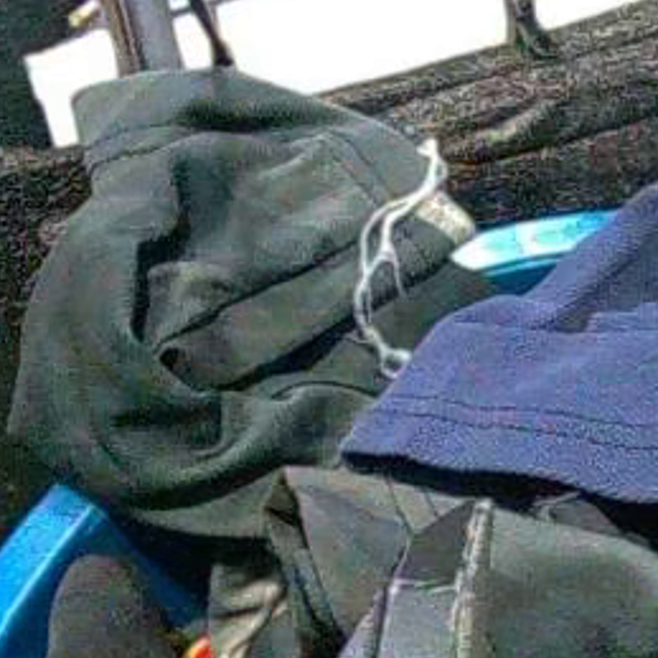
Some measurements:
Suppose someone pokes the navy cloth at (646, 377) so it slides right in the picture; does it go away from the centre or toward the centre of the frame?
away from the centre
Measuring sideways from the dark grey-green garment at (196, 364), which edge of the frame, right or left, could a ruler reach in the shortest distance?
left
